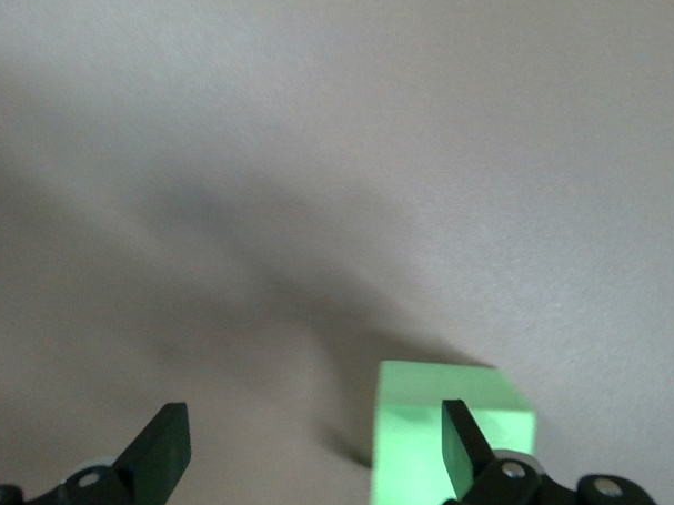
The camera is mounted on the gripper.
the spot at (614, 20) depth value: 0.203 metres
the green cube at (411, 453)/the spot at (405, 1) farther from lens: The spot at (405, 1)
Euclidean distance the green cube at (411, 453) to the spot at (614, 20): 0.220 metres
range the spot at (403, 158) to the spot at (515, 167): 0.055 metres
